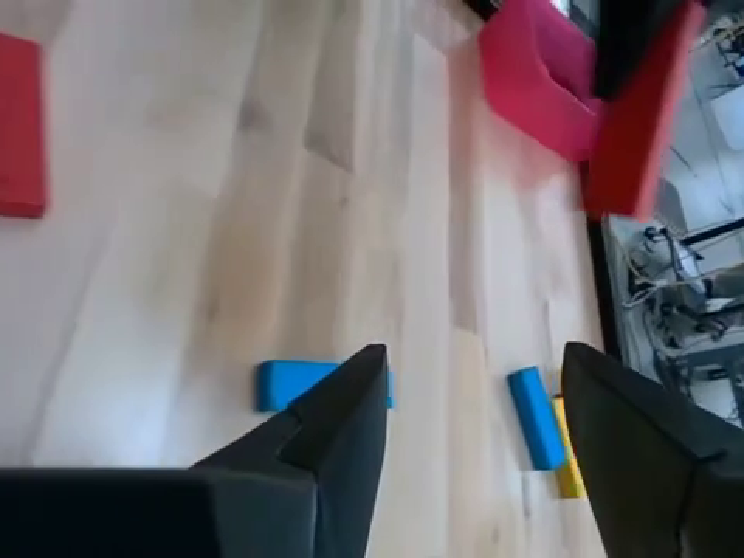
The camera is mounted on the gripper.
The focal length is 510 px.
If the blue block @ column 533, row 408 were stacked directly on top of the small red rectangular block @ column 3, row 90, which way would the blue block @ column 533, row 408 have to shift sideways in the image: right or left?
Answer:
left
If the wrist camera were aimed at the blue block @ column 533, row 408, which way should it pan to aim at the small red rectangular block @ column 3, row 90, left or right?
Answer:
left
